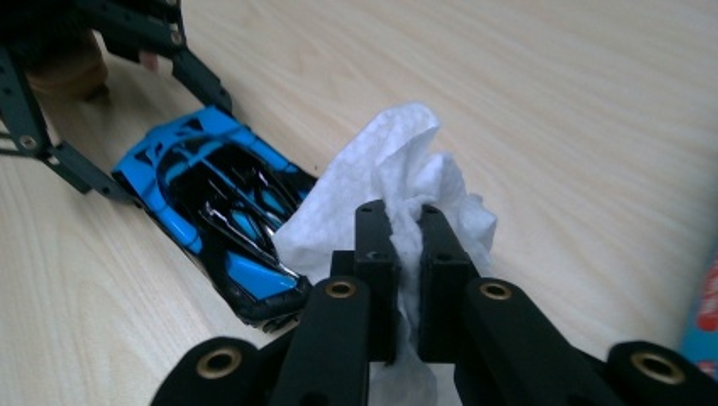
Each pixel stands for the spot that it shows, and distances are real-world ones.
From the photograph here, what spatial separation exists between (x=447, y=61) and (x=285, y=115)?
11.6 centimetres

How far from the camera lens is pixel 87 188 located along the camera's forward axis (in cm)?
17.7

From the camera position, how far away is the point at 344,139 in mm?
215

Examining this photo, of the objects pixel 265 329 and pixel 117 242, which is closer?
pixel 265 329

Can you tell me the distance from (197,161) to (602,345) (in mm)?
193

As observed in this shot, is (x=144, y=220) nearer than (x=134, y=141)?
Yes

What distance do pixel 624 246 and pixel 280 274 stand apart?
0.506ft

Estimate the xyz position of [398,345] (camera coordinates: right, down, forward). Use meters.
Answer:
(0.009, 0.031, 0.079)

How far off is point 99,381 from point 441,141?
0.197m

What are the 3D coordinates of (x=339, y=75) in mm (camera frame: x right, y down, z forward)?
(-13, -87, 250)

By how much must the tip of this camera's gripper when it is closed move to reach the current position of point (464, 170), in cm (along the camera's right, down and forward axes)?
(4.8, -2.4, 8.5)

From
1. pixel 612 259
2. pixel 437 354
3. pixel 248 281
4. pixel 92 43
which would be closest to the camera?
pixel 437 354

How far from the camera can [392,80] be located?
0.243 meters

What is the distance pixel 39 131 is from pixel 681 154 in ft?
1.045

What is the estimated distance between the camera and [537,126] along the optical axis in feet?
0.696

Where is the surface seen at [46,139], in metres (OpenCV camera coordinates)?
(-0.145, -0.029, 0.170)

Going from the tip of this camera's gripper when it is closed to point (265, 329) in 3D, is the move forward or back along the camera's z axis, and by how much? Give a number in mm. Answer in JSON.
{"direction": "forward", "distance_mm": 39}

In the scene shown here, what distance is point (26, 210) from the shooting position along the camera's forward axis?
0.658 ft

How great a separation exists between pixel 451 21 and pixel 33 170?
11.63 inches

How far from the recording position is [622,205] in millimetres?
179

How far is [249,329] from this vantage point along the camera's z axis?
157mm

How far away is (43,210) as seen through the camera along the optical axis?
200 mm

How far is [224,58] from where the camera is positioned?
26.9cm

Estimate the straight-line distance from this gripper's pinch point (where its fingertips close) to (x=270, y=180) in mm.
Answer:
76

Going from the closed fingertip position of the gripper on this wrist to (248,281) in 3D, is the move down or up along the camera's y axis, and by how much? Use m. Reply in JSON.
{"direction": "down", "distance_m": 0.024}

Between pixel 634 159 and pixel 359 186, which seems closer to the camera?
pixel 359 186

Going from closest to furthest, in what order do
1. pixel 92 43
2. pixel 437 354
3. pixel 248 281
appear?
pixel 437 354 → pixel 248 281 → pixel 92 43
